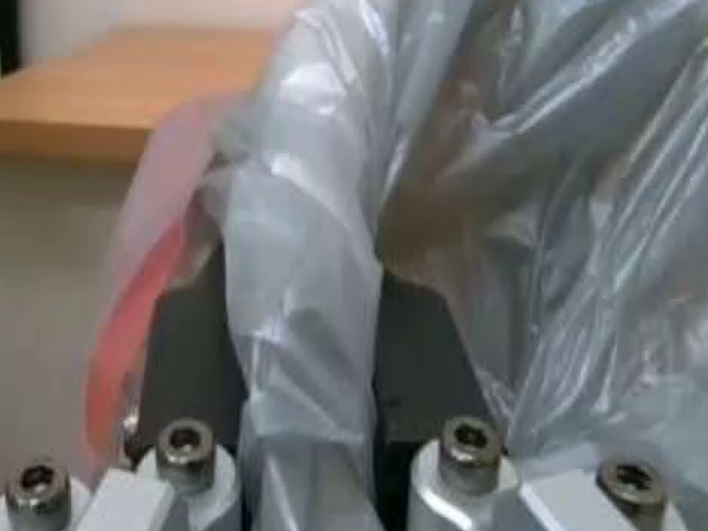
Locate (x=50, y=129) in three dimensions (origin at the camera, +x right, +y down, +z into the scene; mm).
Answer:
(-134, -46, 313)

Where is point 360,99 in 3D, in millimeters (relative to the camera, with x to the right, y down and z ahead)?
(1, -19, 114)

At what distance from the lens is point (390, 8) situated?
11.9 centimetres

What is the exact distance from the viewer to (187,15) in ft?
2.078

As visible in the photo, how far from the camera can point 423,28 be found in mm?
120

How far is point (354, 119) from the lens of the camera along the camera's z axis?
113mm

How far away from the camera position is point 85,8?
629 mm

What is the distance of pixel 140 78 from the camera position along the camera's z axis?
41.3cm

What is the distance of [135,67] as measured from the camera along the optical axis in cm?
44.3

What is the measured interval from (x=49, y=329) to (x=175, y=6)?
1.113 feet

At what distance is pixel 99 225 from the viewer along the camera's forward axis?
0.340m

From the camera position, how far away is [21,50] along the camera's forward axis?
0.634 metres

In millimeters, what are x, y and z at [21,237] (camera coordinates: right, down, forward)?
(-162, -10, 341)
